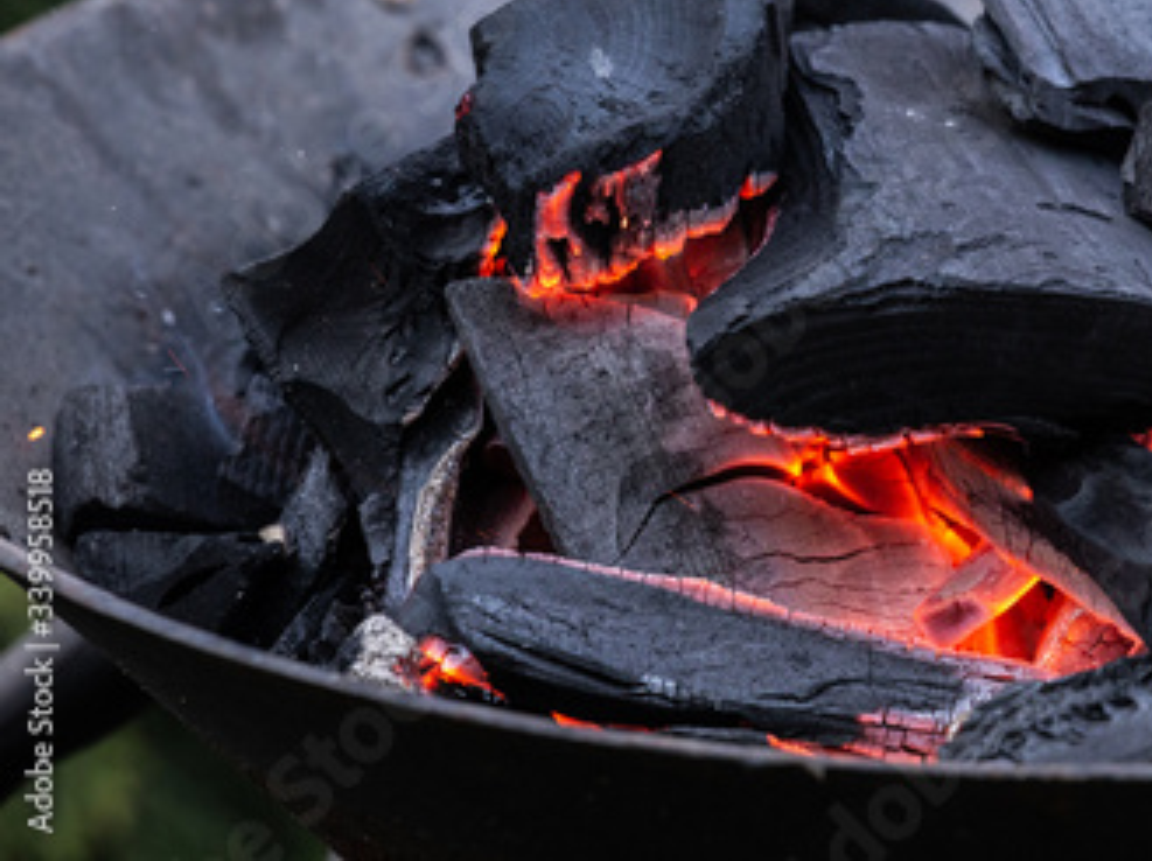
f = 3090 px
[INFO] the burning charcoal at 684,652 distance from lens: 75.3 centimetres
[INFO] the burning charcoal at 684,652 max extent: 14.5 centimetres
